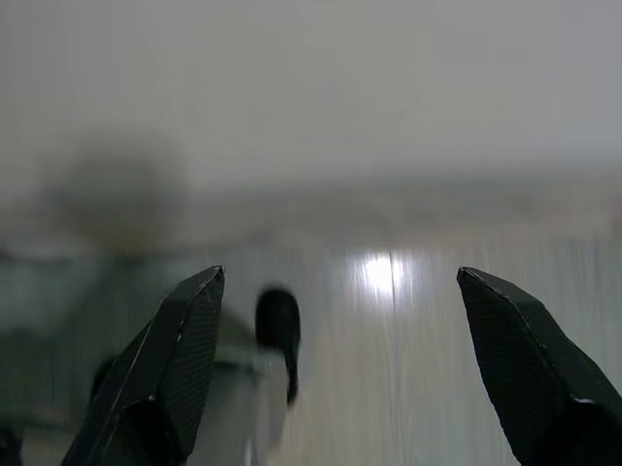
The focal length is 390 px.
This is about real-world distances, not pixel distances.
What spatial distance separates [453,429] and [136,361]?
0.654m

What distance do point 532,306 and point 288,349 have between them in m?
0.536

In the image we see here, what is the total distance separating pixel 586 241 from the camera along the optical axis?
2.131 feet

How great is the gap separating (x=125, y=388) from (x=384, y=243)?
0.569 meters

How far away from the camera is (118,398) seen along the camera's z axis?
0.065m

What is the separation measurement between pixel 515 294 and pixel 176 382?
0.074 meters

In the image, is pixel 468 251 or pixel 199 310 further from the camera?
pixel 468 251

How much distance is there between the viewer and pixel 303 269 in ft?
2.029

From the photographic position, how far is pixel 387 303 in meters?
0.615

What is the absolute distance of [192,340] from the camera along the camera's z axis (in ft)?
0.273

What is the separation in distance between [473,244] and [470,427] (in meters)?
0.284

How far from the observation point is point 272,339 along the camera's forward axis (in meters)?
0.586

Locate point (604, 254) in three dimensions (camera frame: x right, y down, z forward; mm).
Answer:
(484, 48, 651)

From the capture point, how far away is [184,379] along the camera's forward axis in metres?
0.077

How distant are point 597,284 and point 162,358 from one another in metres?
0.752

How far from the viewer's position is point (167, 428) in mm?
69

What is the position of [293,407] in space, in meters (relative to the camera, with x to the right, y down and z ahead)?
(-0.030, 0.278, 0.600)

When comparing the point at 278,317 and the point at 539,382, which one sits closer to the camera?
the point at 539,382

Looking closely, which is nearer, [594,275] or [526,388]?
[526,388]

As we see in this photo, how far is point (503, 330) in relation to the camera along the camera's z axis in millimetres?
86

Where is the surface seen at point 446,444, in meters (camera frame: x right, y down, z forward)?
(0.205, 0.336, 0.601)

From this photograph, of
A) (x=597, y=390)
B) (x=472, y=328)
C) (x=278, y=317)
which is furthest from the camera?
(x=278, y=317)

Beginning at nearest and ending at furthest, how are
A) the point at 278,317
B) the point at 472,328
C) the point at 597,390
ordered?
the point at 597,390 < the point at 472,328 < the point at 278,317
